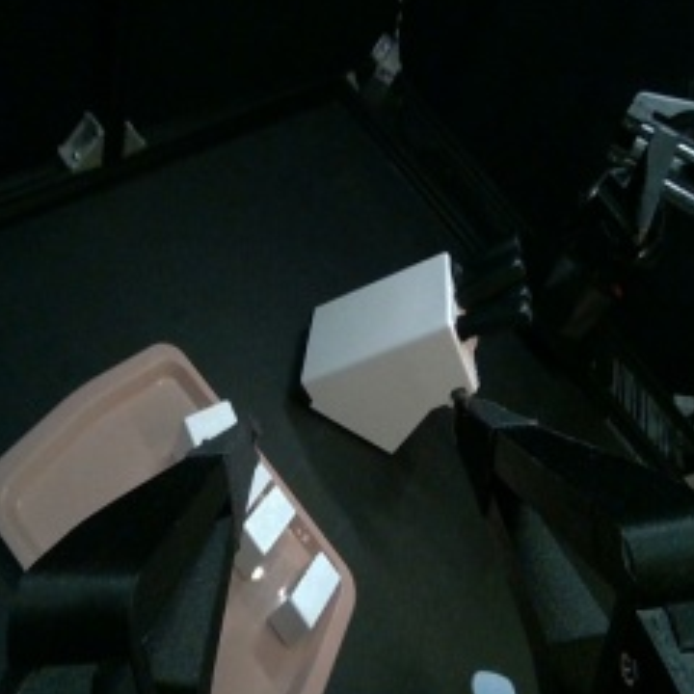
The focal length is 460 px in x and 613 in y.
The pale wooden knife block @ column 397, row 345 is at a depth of 360 millimeters.
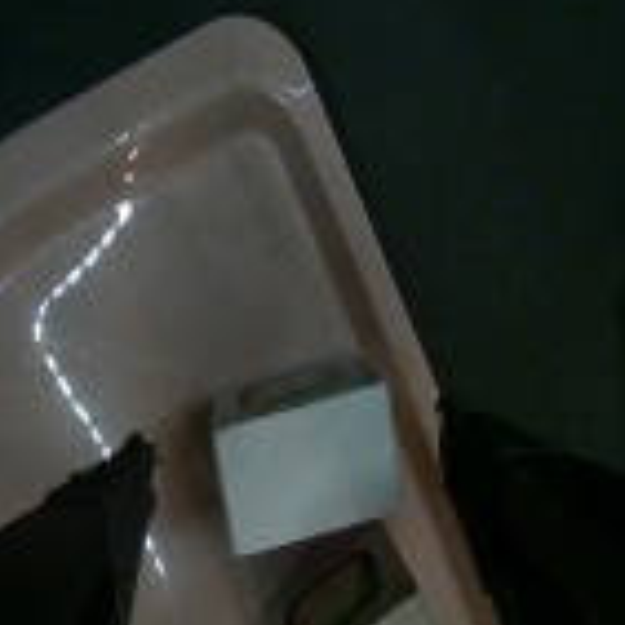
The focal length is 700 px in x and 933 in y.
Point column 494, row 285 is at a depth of 196 millimeters.
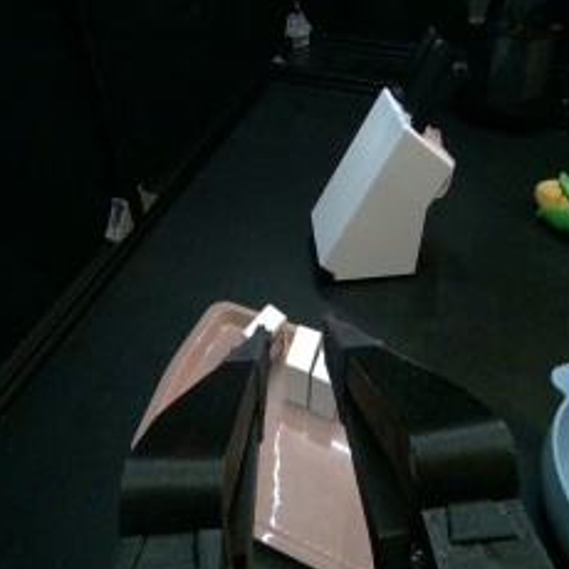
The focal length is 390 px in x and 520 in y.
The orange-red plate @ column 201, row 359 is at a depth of 373 millimeters.
